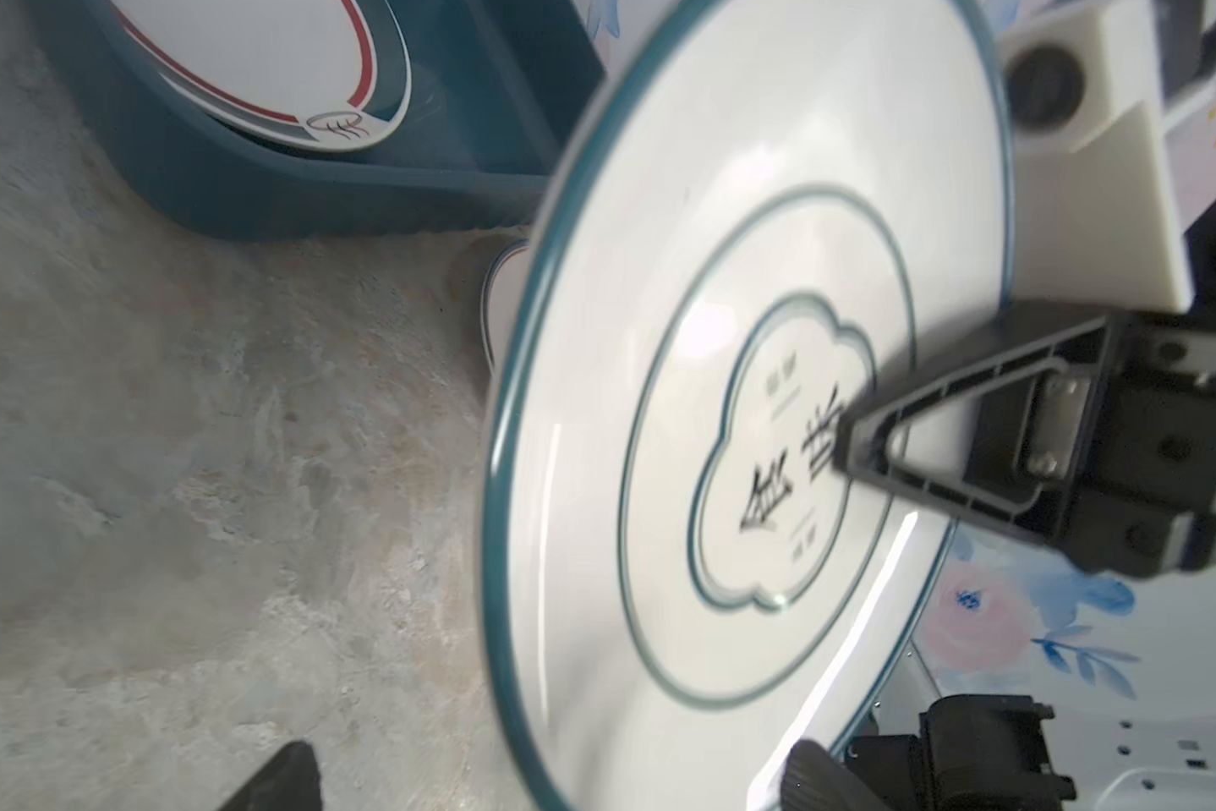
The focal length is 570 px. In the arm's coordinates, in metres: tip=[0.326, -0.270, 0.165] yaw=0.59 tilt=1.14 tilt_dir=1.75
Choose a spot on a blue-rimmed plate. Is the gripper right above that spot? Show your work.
Blue-rimmed plate: pixel (769, 242)
Spot straight below the gripper: (552, 772)
Error right in the picture: about 0.009 m
Error up in the picture: about 0.080 m
Picture right, in the arm's axes = (cos(yaw), sin(yaw)) = (cos(0.59), sin(0.59)) = (0.831, 0.556)
Picture up, in the arm's axes = (-sin(yaw), cos(yaw)) = (-0.556, 0.831)
Move = error right * picture right + error up * picture up = 0.009 * (0.831, 0.556) + 0.080 * (-0.556, 0.831) = (-0.037, 0.071) m
New position = tip + move = (0.326, -0.270) + (-0.037, 0.071) = (0.289, -0.199) m
Length of the move = sqrt((-0.037)^2 + 0.071^2) = 0.080 m
Lined up (within 0.02 m)? 0.080 >= 0.02, so no
